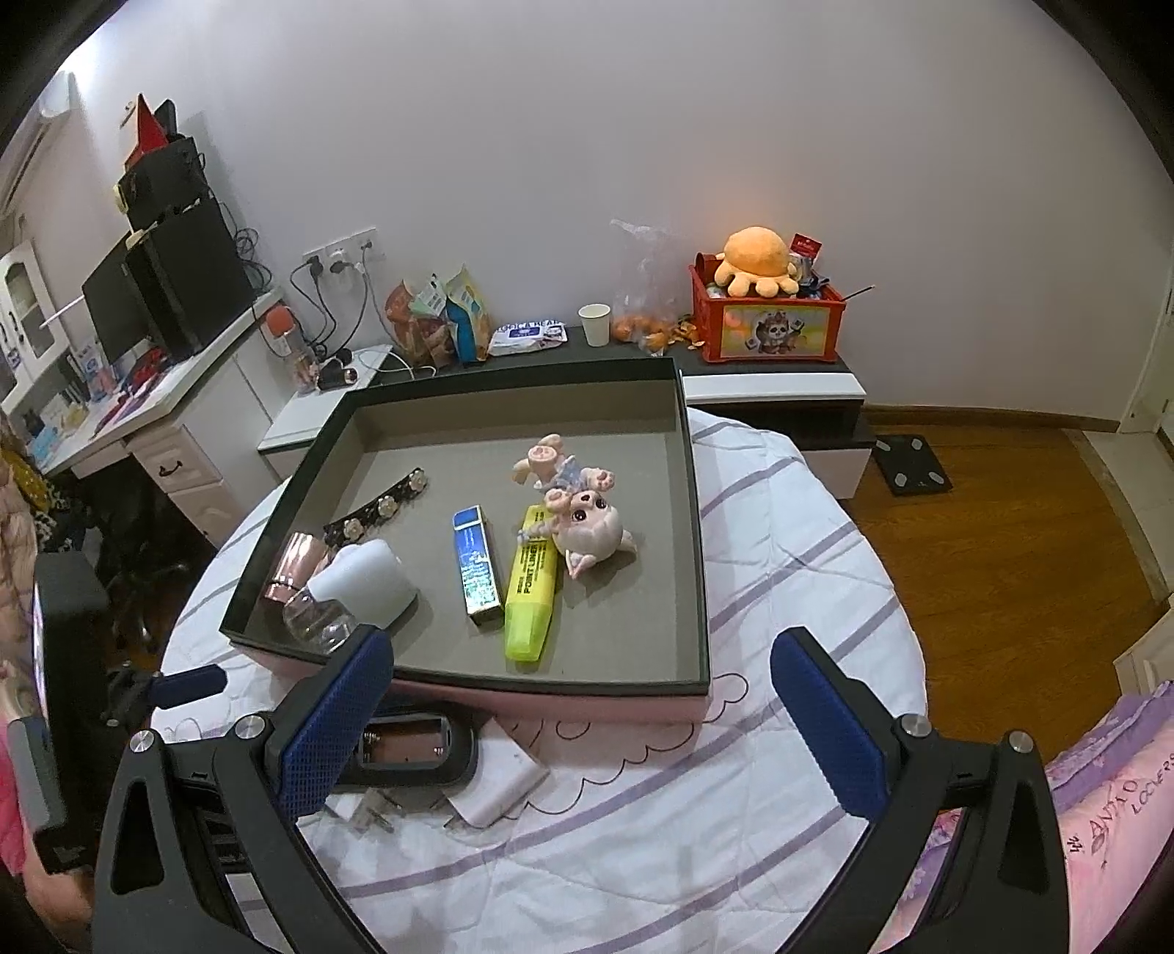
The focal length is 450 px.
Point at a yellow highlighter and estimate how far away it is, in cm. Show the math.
Position in the image: (536, 561)
Endpoints: (506, 597), (552, 602)
Span in the image = √((552 − 506)² + (602 − 597)²) = 46 px
Real span ≈ 2.6 cm
Depth = focal length × real span / span in the image = 450 × 2.6 / 46 = 25.4 cm
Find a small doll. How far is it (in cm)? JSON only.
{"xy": [585, 528], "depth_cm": 24.9}
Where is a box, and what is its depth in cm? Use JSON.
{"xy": [739, 329], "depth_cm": 88.8}
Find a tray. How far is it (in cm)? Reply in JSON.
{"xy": [625, 654], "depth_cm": 23.4}
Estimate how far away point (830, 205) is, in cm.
80.9
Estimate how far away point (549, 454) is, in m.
0.246
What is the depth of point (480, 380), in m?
0.343
